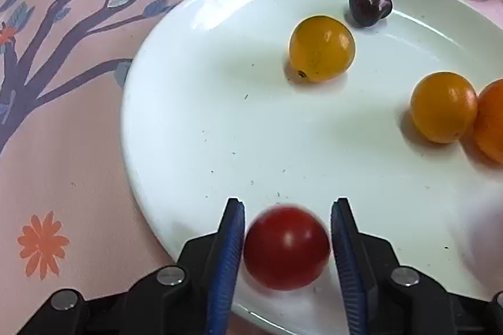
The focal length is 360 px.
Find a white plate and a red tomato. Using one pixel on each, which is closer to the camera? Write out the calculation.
White plate: pixel (216, 124), depth ≈ 18.1 cm
Red tomato: pixel (286, 248), depth ≈ 10.3 cm
Compare the depths: 10.3 < 18.1
Answer: red tomato
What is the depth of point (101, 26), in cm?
23.3
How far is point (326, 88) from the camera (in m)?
0.20
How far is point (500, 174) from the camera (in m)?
0.17
